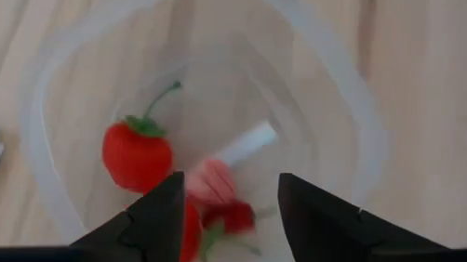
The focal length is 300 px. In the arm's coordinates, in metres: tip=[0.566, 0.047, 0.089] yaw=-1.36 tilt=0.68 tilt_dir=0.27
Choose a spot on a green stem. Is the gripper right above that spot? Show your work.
Green stem: pixel (146, 126)
Where the gripper would land: (229, 205)
Gap right in the image ≈ -0.045 m
Gap up in the image ≈ 0.042 m
Image right, in the arm's axes = (cos(yaw), sin(yaw)) = (cos(-1.36), sin(-1.36)) = (0.209, -0.978)
Image up, in the arm's axes = (-sin(yaw), cos(yaw)) = (0.978, 0.209)
Move = gap right × image right + gap up × image up = -0.045 × (0.209, -0.978) + 0.042 × (0.978, 0.209) = (0.032, 0.053) m
Goal = tip + move = (0.566, 0.047) + (0.032, 0.053) = (0.598, 0.100) m
Distance to move = √(0.032² + 0.053²) = 0.062 m
Lined up (within 0.02 m)? 0.062 ≥ 0.02, so no
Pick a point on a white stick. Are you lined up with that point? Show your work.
White stick: pixel (245, 141)
Where the gripper would land: (229, 205)
Gap right in the image ≈ 0.011 m
Gap up in the image ≈ 0.044 m
Image right, in the arm's axes = (cos(yaw), sin(yaw)) = (cos(-1.36), sin(-1.36)) = (0.209, -0.978)
Image up, in the arm's axes = (-sin(yaw), cos(yaw)) = (0.978, 0.209)
Move = gap right × image right + gap up × image up = 0.011 × (0.209, -0.978) + 0.044 × (0.978, 0.209) = (0.045, -0.002) m
Goal = tip + move = (0.566, 0.047) + (0.045, -0.002) = (0.611, 0.045) m
Distance to move = √(0.045² + (-0.002)²) = 0.045 m
Lined up (within 0.02 m)? 0.045 ≥ 0.02, so no
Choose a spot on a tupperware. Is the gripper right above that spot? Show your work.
Tupperware: pixel (352, 87)
Where the gripper would land: (229, 205)
Gap right in the image ≈ 0.087 m
Gap up in the image ≈ 0.081 m
Image right, in the arm's axes = (cos(yaw), sin(yaw)) = (cos(-1.36), sin(-1.36)) = (0.209, -0.978)
Image up, in the arm's axes = (-sin(yaw), cos(yaw)) = (0.978, 0.209)
Move = gap right × image right + gap up × image up = 0.087 × (0.209, -0.978) + 0.081 × (0.978, 0.209) = (0.097, -0.068) m
Goal = tip + move = (0.566, 0.047) + (0.097, -0.068) = (0.663, -0.021) m
Distance to move = √(0.097² + (-0.068)²) = 0.118 m
Lined up (within 0.02 m)? 0.118 ≥ 0.02, so no
